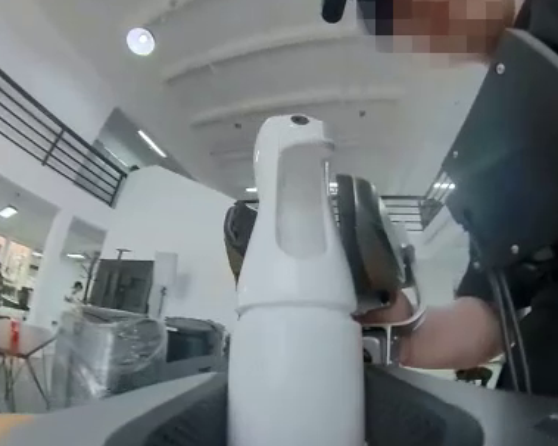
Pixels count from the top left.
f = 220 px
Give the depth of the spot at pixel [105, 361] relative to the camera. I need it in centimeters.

115.4 centimeters

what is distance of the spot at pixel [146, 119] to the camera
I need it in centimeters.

640.7 centimeters

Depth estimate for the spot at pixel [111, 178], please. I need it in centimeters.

545.5 centimeters

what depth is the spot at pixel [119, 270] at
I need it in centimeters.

352.1 centimeters

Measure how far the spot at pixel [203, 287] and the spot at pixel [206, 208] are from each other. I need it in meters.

1.566 meters

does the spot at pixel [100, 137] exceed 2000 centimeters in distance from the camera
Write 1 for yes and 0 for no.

0

